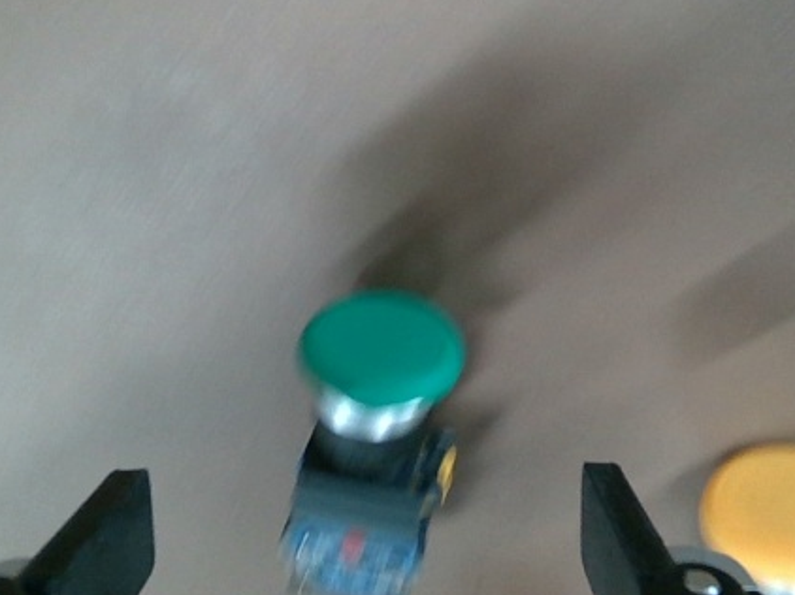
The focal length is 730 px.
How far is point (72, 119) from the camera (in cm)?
17.8
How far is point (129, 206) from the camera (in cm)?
18.5
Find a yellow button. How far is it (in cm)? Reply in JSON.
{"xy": [784, 509], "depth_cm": 17.0}
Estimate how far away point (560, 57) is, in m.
0.158
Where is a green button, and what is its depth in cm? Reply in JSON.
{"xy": [387, 349], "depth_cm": 16.8}
